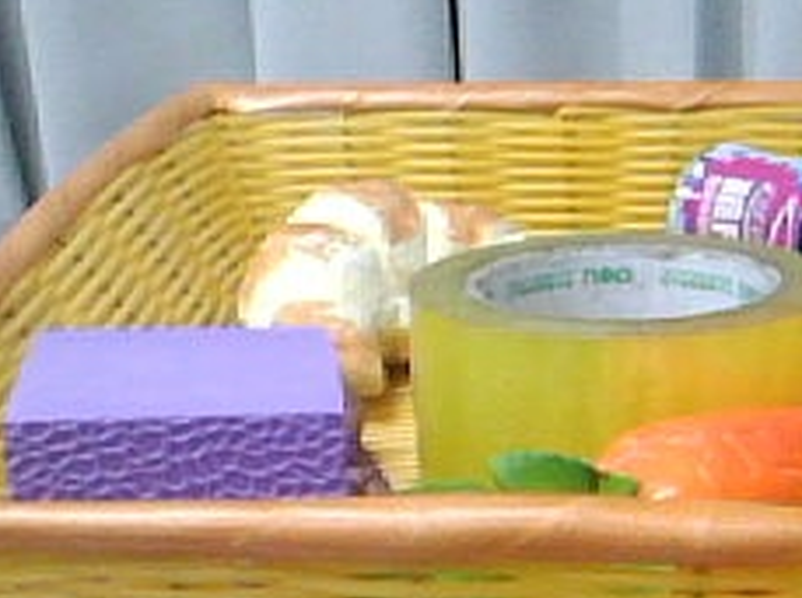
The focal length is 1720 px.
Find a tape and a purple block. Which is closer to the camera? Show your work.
Tape: at (562, 340), depth ≈ 39.6 cm
Purple block: at (117, 410), depth ≈ 30.9 cm
Depths: 30.9 < 39.6
Answer: purple block
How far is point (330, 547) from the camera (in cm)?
26.8
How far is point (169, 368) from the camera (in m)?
0.334
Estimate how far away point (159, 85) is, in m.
0.762
